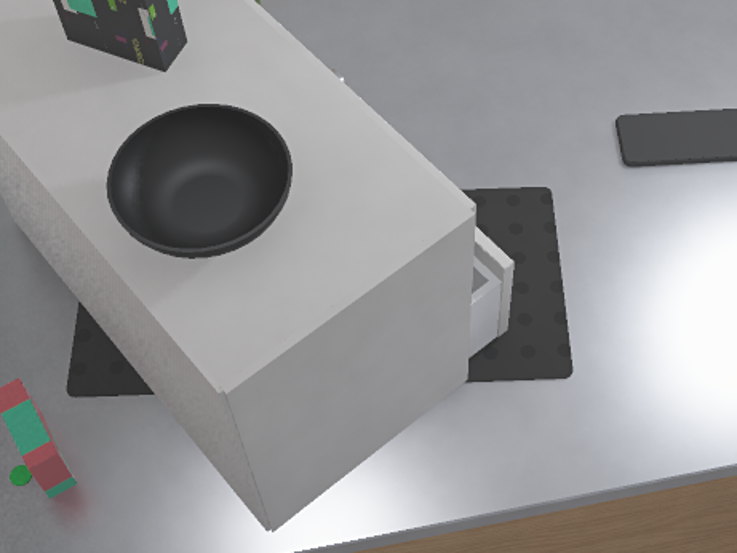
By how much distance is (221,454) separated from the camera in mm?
997

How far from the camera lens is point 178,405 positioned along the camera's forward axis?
1037 millimetres

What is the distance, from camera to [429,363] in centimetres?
102.8

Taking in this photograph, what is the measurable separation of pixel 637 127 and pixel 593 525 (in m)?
0.885

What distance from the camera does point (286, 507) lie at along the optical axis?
1033mm

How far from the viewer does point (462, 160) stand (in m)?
1.261

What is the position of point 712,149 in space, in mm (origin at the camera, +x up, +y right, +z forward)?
(136, 368, 1243)

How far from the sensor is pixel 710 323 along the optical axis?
1.142 meters

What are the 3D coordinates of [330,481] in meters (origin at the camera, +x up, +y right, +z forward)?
(-0.183, -0.034, 1.061)

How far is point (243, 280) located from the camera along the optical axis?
2.843 feet

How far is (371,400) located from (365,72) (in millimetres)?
475

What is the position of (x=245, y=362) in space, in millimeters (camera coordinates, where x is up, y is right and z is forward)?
(-60, -85, 831)

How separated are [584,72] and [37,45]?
2.008ft

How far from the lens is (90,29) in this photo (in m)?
0.972

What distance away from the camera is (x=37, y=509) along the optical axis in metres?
1.078
